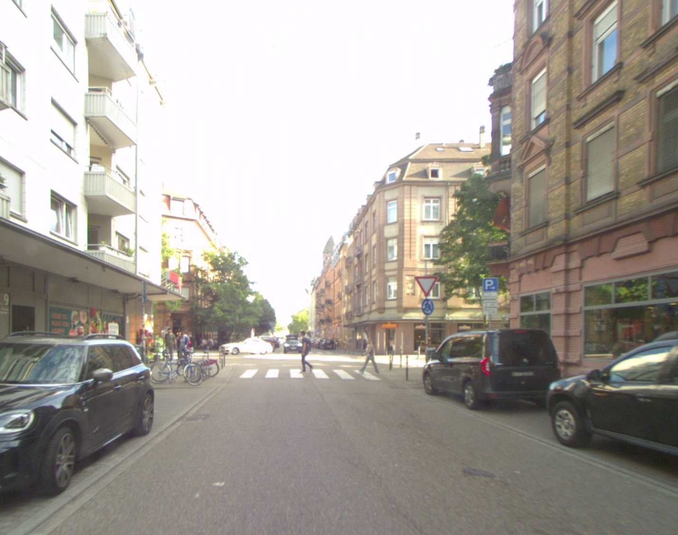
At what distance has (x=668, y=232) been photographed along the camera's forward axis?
38.1ft

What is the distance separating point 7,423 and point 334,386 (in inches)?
476

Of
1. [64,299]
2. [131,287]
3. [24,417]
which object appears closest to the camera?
[24,417]

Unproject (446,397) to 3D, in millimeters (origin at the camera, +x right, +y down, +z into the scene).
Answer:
(2700, 3403, 11311)

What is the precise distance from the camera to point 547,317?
51.3ft

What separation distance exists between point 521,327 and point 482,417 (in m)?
8.24

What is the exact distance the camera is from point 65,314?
13.3 m

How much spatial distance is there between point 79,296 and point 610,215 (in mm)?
16670

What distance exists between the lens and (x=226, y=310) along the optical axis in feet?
169

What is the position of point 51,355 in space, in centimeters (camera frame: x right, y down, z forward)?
(-347, 102, 466)

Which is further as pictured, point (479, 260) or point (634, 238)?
point (479, 260)

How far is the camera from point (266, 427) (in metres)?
7.72

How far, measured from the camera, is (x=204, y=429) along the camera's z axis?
24.4 ft

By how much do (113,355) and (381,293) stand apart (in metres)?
36.4

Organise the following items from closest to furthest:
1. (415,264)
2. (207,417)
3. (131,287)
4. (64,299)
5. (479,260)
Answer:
(207,417) → (64,299) → (131,287) → (479,260) → (415,264)

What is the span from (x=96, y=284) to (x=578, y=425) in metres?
15.2

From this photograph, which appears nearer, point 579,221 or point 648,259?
point 648,259

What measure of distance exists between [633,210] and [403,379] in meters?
9.10

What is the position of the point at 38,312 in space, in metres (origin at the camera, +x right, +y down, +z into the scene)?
(-9.04, 1.28, 11.75)

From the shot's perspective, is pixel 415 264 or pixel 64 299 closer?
pixel 64 299

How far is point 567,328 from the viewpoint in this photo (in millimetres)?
14616

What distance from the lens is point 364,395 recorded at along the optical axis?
1283 cm

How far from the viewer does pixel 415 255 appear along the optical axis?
40744mm
